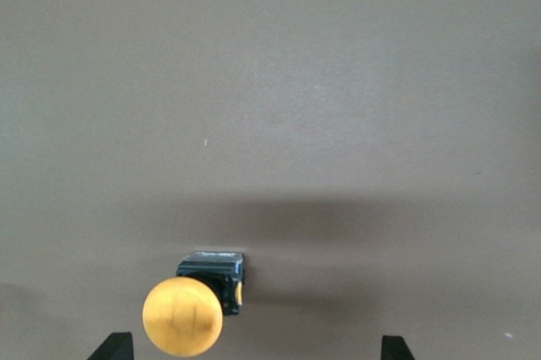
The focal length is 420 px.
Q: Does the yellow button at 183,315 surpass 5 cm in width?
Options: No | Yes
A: No
